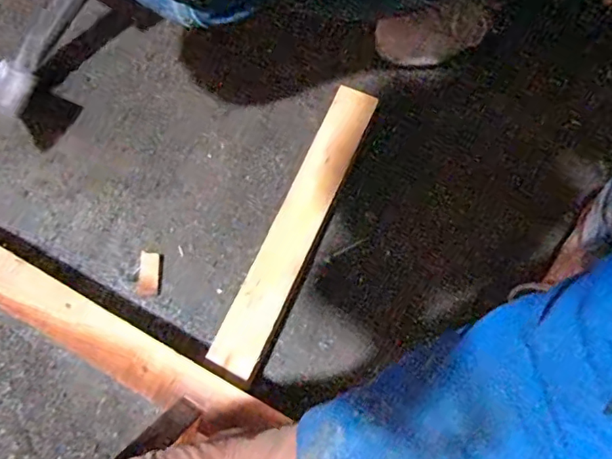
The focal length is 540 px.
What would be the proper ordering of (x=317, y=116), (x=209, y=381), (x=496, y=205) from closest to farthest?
(x=209, y=381), (x=496, y=205), (x=317, y=116)

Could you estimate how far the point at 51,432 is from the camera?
0.504 m

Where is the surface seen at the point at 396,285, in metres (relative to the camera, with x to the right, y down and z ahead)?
(0.091, 0.056, 0.544)

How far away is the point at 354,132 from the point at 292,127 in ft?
0.261

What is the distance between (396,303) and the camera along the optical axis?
540 millimetres

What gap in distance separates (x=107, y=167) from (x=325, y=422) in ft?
1.493

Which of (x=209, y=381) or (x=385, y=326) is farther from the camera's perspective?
(x=385, y=326)

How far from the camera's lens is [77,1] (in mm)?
547

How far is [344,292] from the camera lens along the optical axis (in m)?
0.553

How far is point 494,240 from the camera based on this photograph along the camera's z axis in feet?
1.719

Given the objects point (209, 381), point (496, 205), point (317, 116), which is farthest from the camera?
point (317, 116)

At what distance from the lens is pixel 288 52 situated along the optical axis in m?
0.593

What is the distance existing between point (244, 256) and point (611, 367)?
0.417 metres

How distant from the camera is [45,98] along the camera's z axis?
602 millimetres

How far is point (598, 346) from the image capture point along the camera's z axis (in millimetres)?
187

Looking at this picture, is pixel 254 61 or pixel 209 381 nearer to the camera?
pixel 209 381

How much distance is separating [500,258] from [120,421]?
1.287 feet

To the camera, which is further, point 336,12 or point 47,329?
point 336,12

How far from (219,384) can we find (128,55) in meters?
0.405

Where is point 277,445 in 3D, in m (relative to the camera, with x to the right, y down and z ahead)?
(-0.012, 0.090, 0.225)

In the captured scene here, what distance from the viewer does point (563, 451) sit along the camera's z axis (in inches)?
7.36

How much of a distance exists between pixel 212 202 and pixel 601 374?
0.447m

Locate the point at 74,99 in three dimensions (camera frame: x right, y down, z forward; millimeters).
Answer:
(-264, -148, 608)
